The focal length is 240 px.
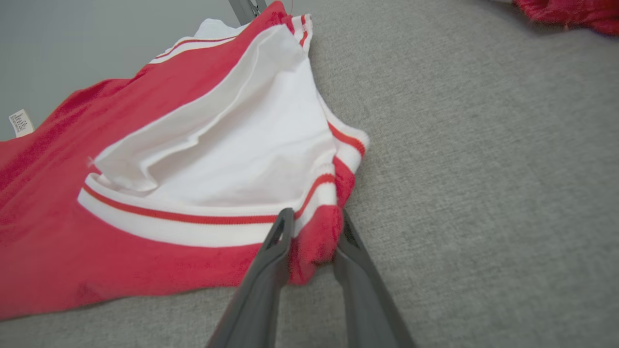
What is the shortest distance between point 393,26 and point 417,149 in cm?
11.4

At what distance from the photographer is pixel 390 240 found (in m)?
0.093

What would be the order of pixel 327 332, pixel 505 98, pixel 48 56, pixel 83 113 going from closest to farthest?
pixel 327 332 < pixel 505 98 < pixel 83 113 < pixel 48 56

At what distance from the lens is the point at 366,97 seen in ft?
0.442

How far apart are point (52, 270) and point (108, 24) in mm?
591

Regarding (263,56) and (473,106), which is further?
(263,56)

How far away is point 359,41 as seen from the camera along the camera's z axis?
168mm

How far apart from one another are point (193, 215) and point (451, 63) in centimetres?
15.9

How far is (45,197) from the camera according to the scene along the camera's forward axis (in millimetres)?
163

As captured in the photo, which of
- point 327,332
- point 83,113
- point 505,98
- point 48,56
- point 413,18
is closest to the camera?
point 327,332

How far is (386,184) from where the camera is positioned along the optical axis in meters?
0.105

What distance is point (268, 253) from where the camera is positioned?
0.076 metres

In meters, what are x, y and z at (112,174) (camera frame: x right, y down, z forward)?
(-0.104, -0.010, 0.124)

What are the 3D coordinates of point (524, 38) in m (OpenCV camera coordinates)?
(0.119, -0.086, 0.126)

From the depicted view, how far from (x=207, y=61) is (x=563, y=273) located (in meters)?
0.257

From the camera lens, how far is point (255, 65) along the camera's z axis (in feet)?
0.443

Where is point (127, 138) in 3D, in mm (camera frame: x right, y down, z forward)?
(-96, -29, 125)

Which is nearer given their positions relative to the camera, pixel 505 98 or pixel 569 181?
pixel 569 181

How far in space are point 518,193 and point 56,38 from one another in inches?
31.43

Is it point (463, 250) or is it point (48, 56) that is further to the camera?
point (48, 56)

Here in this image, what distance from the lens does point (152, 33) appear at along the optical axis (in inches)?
19.64

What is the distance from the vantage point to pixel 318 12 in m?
0.223

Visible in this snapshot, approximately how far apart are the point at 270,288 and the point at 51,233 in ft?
0.540
